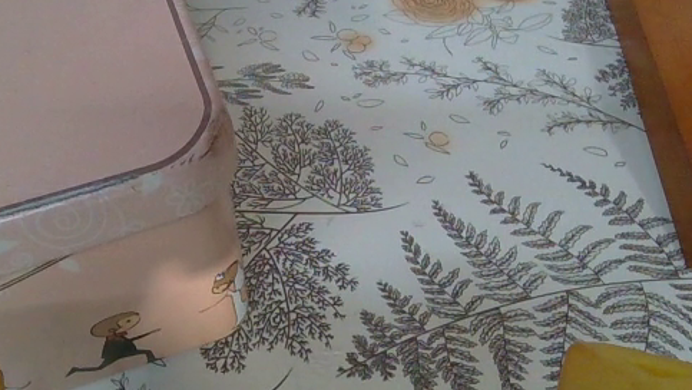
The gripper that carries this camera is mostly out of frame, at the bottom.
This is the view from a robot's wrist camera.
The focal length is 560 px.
Is the block at (x=665, y=35) to the gripper's left or to its right?
Going by the photo, right.
In the direction the fingers point, how far is the block at (x=665, y=35) ahead of the jaws? Measure in cm.
About 16.1 cm.
Would you say the end effector should go up or down, in its camera view, to point directly at the block at (x=665, y=35)?
Looks like up.
